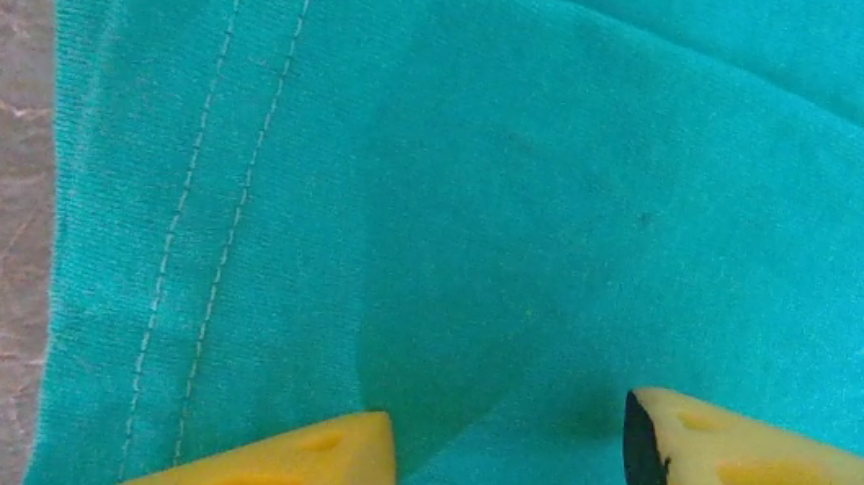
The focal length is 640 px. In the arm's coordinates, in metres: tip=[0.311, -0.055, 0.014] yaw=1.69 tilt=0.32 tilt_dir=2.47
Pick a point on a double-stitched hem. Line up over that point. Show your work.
Double-stitched hem: at (213, 152)
Going straight down, the gripper lands at: (504, 419)
Offset right in the image ≈ -0.035 m
Offset up in the image ≈ 0.042 m
Image right, in the arm's axes = (cos(yaw), sin(yaw)) = (cos(1.69), sin(1.69)) = (-0.119, 0.993)
Image up, in the arm's axes = (-sin(yaw), cos(yaw)) = (-0.993, -0.119)
Move = offset right × image right + offset up × image up = -0.035 × (-0.119, 0.993) + 0.042 × (-0.993, -0.119) = (-0.038, -0.040) m
Goal = tip + move = (0.311, -0.055) + (-0.038, -0.040) = (0.273, -0.095) m
Distance to move = √((-0.038)² + (-0.040)²) = 0.055 m
Already lined up (within 0.02 m)? 0.055 ≥ 0.02, so no
